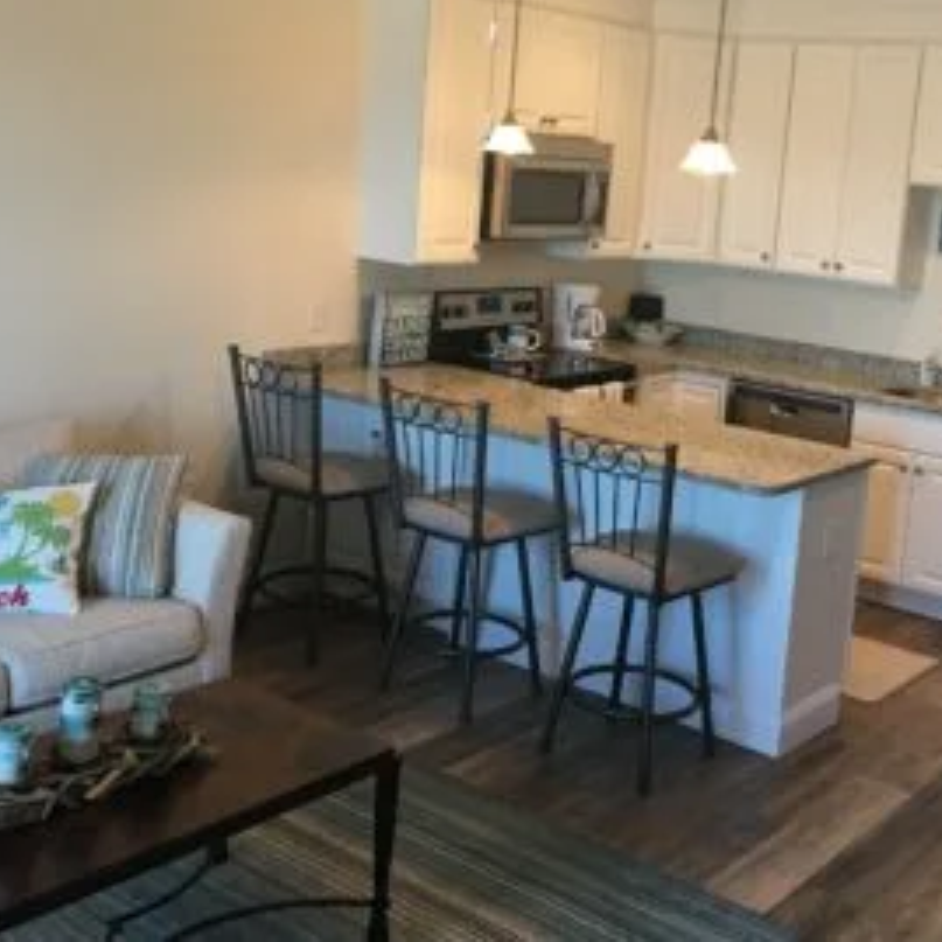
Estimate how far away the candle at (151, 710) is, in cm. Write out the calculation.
Edges: (149, 685), (149, 742)
Actual size ≈ 11.5 cm
Apparent size = 742 - 685 = 57 px
Focal length ≈ 1400 px
Distance = focal length * actual size / apparent size = 1400 * 11.5 / 57 = 282.5 cm
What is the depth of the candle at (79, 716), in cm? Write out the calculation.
Edges: (82, 677), (77, 764)
Actual size ≈ 17.0 cm
Apparent size = sqrt((82 - 77)^2 + (764 - 677)^2) = 87 px
Distance = focal length * actual size / apparent size = 1400 * 17.0 / 87 = 273.6 cm
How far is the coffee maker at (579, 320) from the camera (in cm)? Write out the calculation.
Edges: (579, 283), (579, 349)
Actual size ≈ 29.2 cm
Apparent size = 349 - 283 = 66 px
Distance = focal length * actual size / apparent size = 1400 * 29.2 / 66 = 619.4 cm
